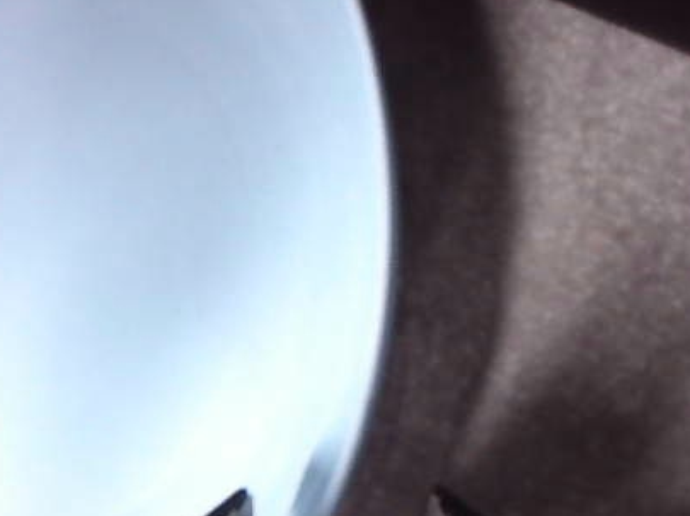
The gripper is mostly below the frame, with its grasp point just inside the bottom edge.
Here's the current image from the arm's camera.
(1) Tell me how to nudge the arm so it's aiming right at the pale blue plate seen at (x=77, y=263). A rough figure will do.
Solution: 2 inches left, 1 inch up.
